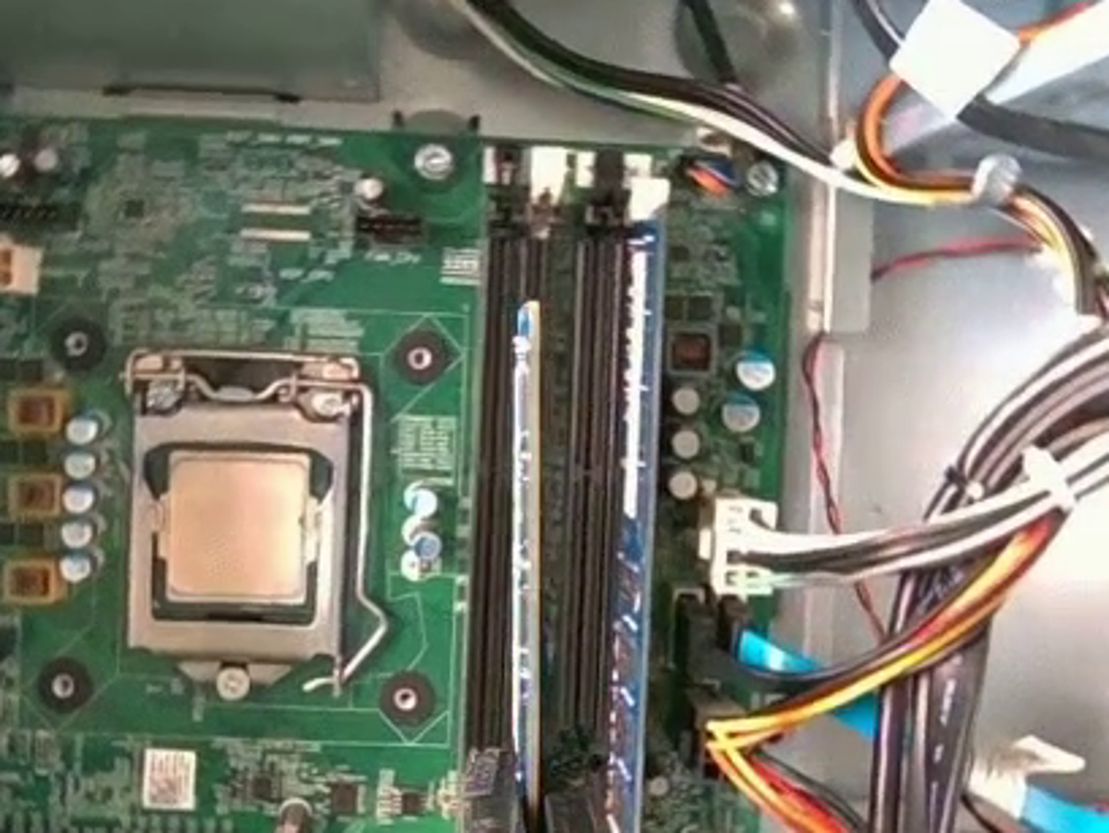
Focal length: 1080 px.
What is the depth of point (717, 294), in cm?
24.0
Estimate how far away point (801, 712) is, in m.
0.198
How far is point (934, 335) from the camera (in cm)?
25.7
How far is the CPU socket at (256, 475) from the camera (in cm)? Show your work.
Physical size ≈ 7.2 cm
Edge pixels: (256, 354), (256, 682)
Apparent size = 682 - 354 = 328 px
Depth = focal length × physical size / apparent size = 1080 × 7.2 / 328 = 23.7 cm
